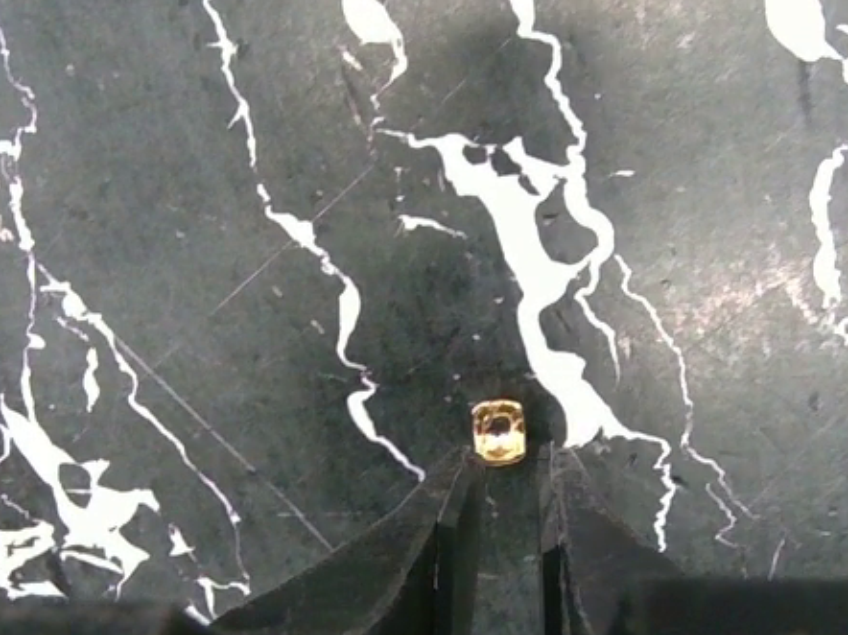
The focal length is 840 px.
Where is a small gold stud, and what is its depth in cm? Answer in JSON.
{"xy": [497, 413], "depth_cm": 15.6}
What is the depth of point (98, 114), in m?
0.139
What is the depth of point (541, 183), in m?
0.145
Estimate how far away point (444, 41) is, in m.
0.137
